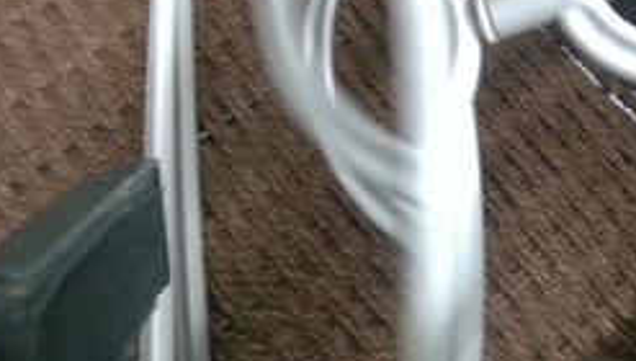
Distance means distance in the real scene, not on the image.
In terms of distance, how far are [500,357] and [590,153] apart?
0.081 m

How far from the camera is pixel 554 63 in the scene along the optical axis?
0.206 m

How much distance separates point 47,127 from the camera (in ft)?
0.664

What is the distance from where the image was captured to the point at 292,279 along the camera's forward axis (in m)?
0.191

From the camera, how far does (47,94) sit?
206 millimetres

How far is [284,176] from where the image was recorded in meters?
0.199

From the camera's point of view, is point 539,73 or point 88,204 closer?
point 88,204

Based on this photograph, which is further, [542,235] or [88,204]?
[542,235]

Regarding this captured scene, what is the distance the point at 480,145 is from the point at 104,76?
0.139 metres

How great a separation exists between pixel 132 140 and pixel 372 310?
10.2 cm

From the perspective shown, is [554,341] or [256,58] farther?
[256,58]

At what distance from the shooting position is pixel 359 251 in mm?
193

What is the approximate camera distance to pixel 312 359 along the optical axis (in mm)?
186

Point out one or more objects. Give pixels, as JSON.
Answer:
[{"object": "white hanger", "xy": [439, 161]}]

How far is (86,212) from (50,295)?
0.046 ft

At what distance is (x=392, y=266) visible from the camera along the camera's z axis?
193 mm

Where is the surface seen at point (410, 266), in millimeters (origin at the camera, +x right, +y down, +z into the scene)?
(32, 30, 193)

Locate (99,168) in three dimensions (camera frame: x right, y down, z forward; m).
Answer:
(-0.075, -0.004, 0.199)
